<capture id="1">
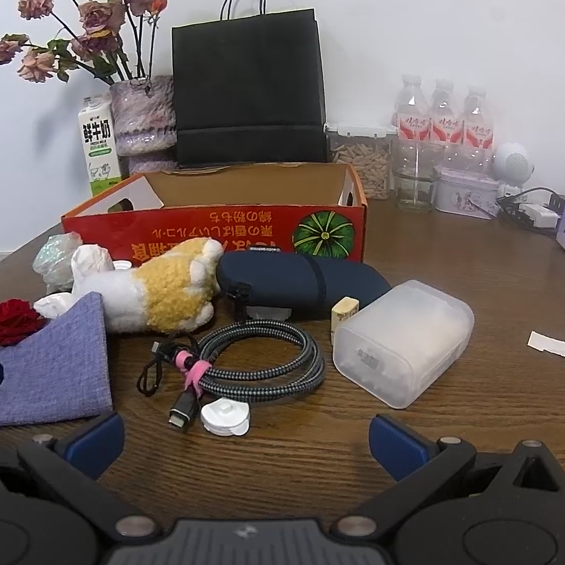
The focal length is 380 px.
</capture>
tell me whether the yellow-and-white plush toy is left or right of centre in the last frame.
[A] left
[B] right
[A] left
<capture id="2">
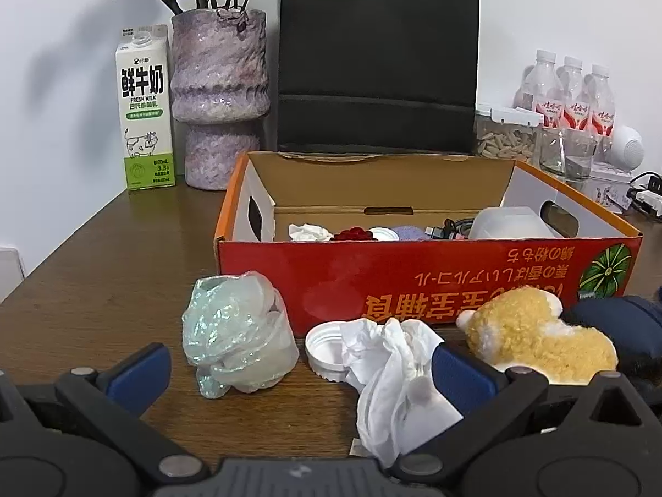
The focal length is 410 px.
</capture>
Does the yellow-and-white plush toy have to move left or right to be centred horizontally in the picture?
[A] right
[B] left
[B] left
